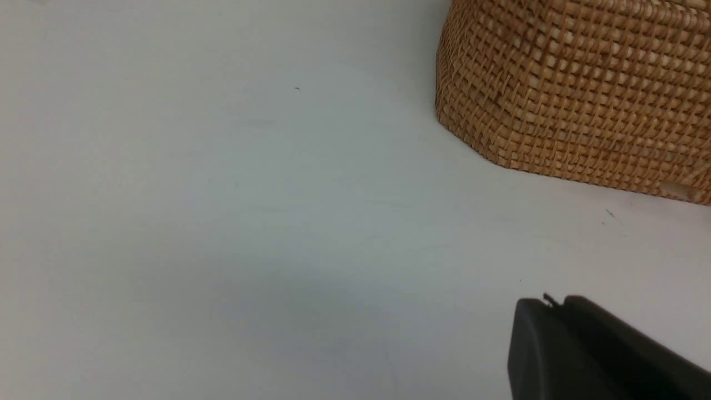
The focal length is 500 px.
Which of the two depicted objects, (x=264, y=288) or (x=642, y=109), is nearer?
(x=264, y=288)

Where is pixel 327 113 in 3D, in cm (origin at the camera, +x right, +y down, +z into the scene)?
(-2.1, -6.1, 33.0)

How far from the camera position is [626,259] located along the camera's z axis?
0.287 metres

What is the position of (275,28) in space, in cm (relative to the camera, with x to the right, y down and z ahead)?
(-6.6, -14.0, 39.5)

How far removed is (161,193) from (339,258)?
0.096 m

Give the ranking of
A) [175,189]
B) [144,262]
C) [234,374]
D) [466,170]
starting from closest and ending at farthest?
[234,374] < [144,262] < [175,189] < [466,170]

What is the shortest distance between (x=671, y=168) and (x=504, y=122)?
11.3 centimetres

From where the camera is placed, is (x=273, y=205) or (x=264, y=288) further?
(x=273, y=205)

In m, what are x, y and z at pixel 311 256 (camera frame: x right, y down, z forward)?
(-0.023, 0.025, 0.245)

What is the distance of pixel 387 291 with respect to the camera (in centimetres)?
23.9

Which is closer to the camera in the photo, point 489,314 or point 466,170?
point 489,314

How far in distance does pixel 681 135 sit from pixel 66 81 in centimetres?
36.7

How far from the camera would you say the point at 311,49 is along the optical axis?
1.254 feet

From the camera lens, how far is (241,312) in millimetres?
217

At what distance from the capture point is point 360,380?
20.6 cm

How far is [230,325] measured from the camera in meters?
0.212

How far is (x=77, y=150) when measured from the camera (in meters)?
0.265

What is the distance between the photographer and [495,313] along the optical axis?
24.2 centimetres

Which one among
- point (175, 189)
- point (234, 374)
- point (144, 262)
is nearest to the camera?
point (234, 374)

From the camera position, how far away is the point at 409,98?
36.1cm

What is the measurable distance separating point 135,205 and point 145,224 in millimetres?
14

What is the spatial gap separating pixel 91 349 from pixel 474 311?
16.5 cm

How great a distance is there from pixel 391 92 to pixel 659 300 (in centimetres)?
21.2
